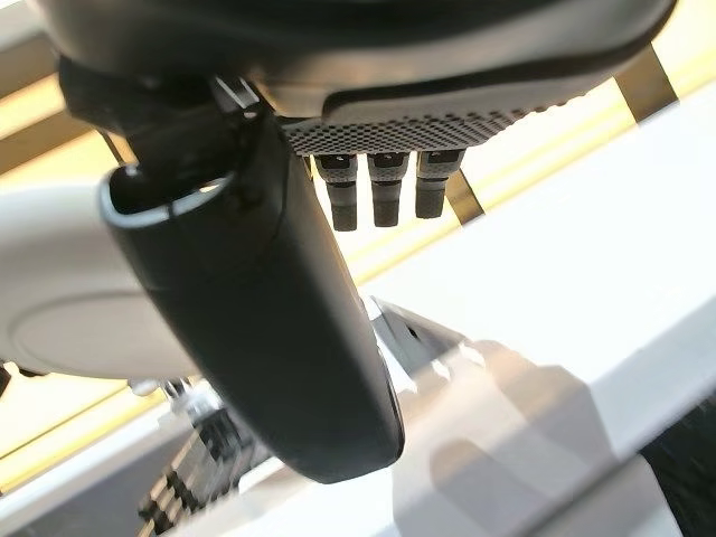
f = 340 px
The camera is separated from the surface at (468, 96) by 5.6 cm.
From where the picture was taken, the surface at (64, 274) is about 13.9 cm away.
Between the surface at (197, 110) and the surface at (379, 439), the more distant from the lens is the surface at (379, 439).
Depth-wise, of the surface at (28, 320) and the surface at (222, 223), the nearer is the surface at (222, 223).
